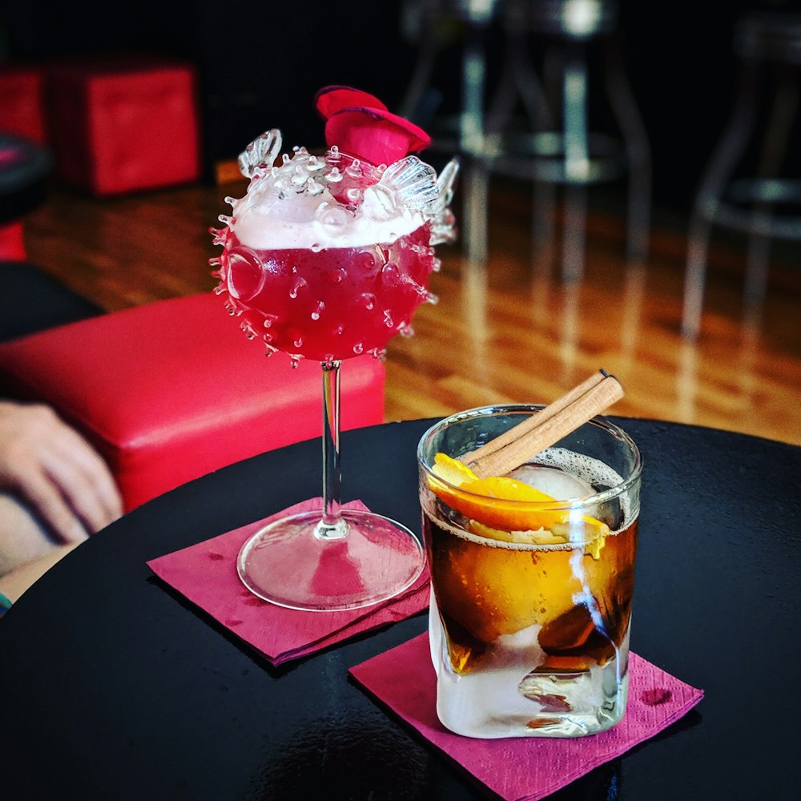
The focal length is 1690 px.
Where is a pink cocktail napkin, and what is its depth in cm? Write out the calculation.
Position in the image: (263, 616)
Opposite edges: (147, 563), (419, 611)
Apparent size = √((419 - 147)² + (611 - 563)²) = 276 px
Physical size ≈ 11.9 cm
Depth = focal length · physical size / apparent size = 1690 · 11.9 / 276 = 72.9 cm
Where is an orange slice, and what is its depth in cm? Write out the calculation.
Position in the image: (510, 509)
Opposite edges: (430, 477), (601, 543)
Apparent size = √((601 - 430)² + (543 - 477)²) = 183 px
Physical size ≈ 6.6 cm
Depth = focal length · physical size / apparent size = 1690 · 6.6 / 183 = 61.0 cm
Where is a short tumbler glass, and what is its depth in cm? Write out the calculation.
Position in the image: (530, 581)
Opposite edges: (528, 734), (533, 405)
Apparent size = √((533 - 528)² + (734 - 405)²) = 329 px
Physical size ≈ 12.2 cm
Depth = focal length · physical size / apparent size = 1690 · 12.2 / 329 = 62.7 cm
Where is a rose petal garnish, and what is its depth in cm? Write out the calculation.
Position in the image: (374, 134)
Opposite edges: (325, 126), (429, 143)
Apparent size = √((429 - 325)² + (143 - 126)²) = 105 px
Physical size ≈ 4.6 cm
Depth = focal length · physical size / apparent size = 1690 · 4.6 / 105 = 74.0 cm
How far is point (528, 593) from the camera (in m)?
0.613
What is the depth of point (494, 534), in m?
0.607
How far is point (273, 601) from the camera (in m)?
0.734
